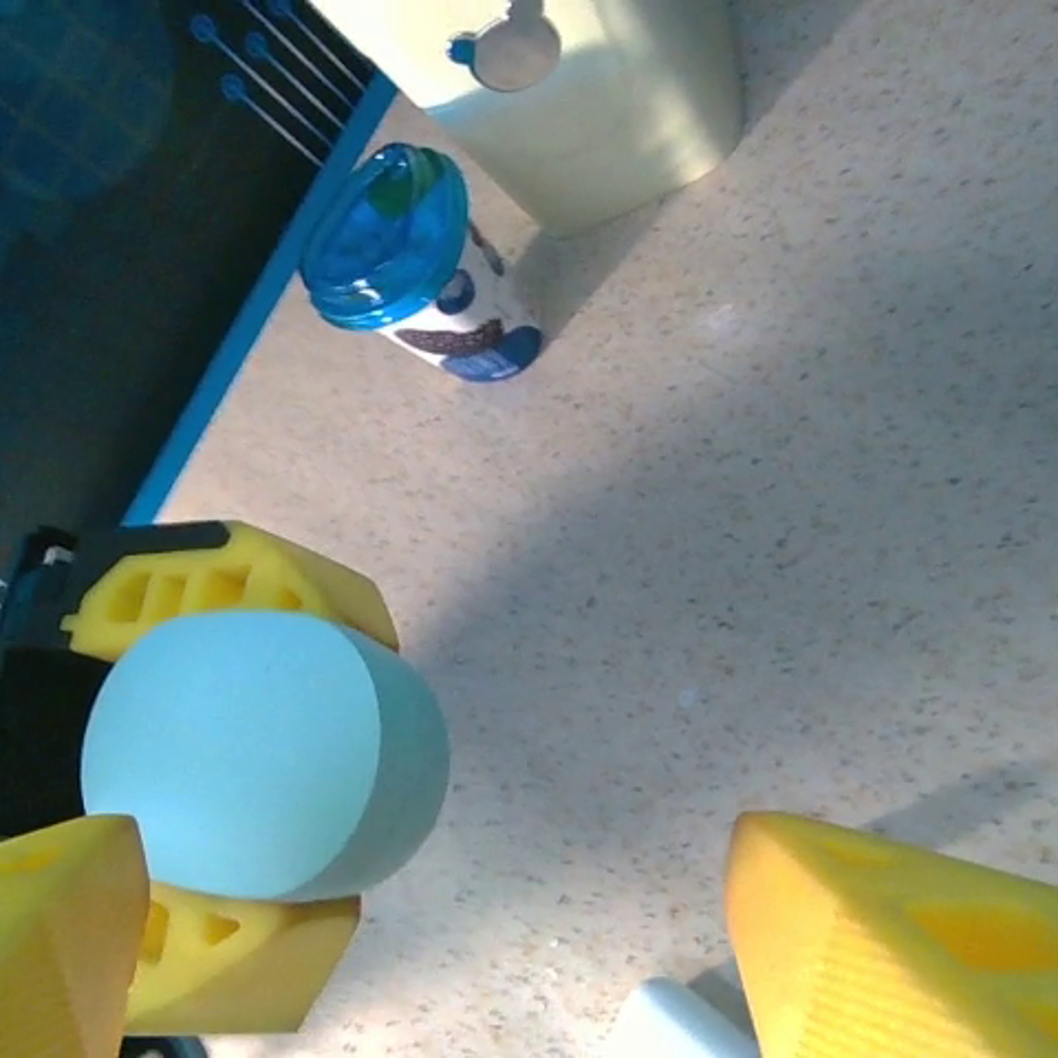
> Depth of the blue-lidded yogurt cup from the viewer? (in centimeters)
approximately 39.8 centimetres
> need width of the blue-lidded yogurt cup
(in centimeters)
approximately 8.4 centimetres
